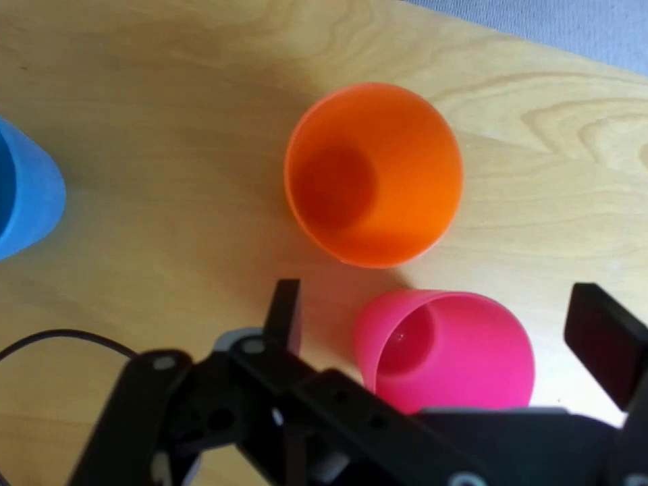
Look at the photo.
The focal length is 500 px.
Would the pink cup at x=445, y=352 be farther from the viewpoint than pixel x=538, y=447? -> Yes.
